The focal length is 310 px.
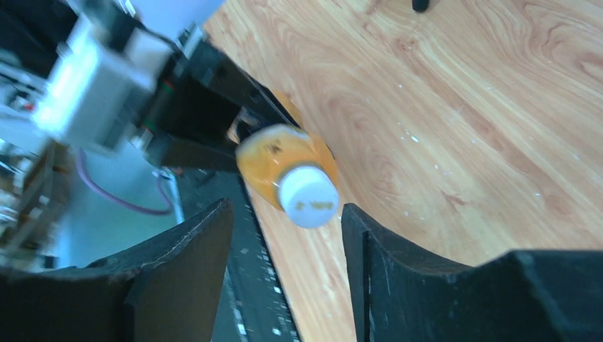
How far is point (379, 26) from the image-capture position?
1.292 ft

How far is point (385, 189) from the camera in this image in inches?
12.58

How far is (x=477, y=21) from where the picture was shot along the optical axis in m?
0.324

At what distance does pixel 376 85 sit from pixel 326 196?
0.820 ft

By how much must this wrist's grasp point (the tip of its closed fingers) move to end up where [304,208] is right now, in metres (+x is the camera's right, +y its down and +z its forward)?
(0.009, 0.003, 0.012)

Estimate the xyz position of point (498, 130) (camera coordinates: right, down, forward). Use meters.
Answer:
(0.185, -0.035, 0.279)

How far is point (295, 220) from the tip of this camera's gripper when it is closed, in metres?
0.018

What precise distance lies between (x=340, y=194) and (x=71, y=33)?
0.270m

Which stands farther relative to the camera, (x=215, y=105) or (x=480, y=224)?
(x=480, y=224)

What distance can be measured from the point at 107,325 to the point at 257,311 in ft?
1.073

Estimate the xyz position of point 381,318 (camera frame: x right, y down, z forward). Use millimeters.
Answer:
(20, 36, 75)

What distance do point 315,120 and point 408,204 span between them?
6.52 inches

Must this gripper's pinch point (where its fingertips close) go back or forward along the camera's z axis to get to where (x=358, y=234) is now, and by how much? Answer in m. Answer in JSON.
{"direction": "back", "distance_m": 0.046}

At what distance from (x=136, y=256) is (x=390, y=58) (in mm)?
363

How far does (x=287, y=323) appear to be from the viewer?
0.330 meters

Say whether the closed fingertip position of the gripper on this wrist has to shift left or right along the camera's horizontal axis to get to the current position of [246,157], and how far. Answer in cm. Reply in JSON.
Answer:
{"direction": "left", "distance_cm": 2.7}

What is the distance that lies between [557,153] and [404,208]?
132mm

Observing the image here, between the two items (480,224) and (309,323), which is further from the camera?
(309,323)

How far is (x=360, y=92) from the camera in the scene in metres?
0.377

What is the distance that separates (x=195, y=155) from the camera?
0.192 metres

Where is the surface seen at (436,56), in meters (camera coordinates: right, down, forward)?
(0.153, -0.125, 0.337)

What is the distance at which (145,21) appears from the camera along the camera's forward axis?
65.0 centimetres

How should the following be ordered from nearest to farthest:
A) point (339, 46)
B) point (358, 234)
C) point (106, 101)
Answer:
1. point (358, 234)
2. point (106, 101)
3. point (339, 46)

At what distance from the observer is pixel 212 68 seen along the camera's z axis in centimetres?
16.7

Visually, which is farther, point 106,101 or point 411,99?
point 411,99

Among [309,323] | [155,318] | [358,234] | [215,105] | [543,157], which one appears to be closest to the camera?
[155,318]

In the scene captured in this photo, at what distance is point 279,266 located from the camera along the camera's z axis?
358 millimetres
